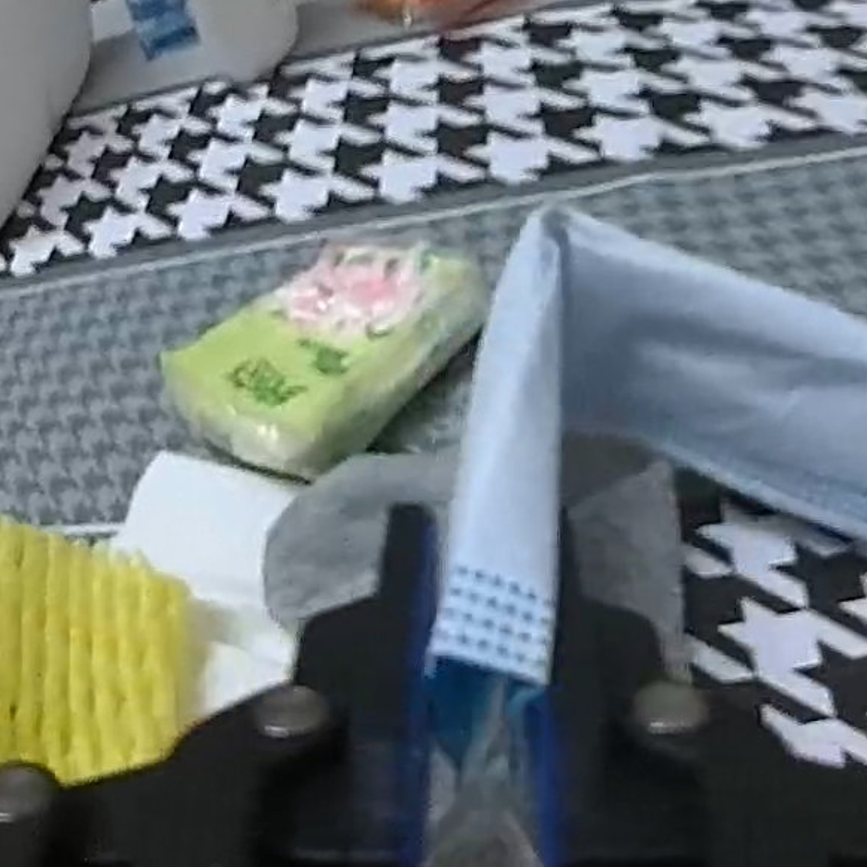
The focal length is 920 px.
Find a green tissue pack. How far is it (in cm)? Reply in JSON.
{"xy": [310, 370], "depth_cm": 21.4}
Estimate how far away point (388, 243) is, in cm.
27.2
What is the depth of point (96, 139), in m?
0.372
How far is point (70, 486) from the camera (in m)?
0.223
